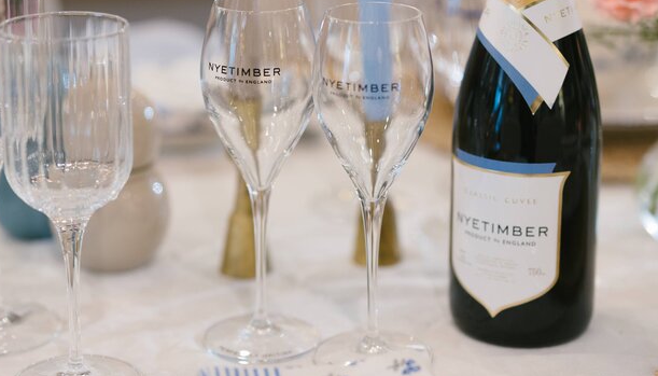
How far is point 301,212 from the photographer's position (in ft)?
3.79

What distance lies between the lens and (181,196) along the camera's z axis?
1.19 metres

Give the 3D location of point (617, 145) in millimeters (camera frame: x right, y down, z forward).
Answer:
(306, -45, 1265)

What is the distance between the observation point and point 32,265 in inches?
40.5

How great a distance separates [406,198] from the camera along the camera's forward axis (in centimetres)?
119

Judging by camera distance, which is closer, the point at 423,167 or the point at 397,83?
the point at 397,83

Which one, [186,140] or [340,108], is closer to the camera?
[340,108]

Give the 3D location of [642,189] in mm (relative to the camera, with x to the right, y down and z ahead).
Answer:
(285, 1, 1086)

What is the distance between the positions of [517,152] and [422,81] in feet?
0.38

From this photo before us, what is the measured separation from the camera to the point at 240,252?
1011 millimetres

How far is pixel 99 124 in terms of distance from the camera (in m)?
0.75

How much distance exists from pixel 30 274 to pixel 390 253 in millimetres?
315

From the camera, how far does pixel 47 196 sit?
29.9 inches

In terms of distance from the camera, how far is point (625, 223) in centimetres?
113

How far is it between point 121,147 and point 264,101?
0.11 metres

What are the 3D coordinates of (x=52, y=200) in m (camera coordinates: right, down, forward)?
(-0.18, 0.01, 0.76)

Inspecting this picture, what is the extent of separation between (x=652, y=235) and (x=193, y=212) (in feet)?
1.42

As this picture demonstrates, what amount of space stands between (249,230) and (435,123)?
1.20 ft

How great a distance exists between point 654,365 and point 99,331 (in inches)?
16.2

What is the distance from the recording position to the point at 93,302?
957mm

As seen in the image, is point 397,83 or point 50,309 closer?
point 397,83

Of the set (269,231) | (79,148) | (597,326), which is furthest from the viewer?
(269,231)

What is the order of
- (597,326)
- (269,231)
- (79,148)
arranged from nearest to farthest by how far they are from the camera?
(79,148), (597,326), (269,231)
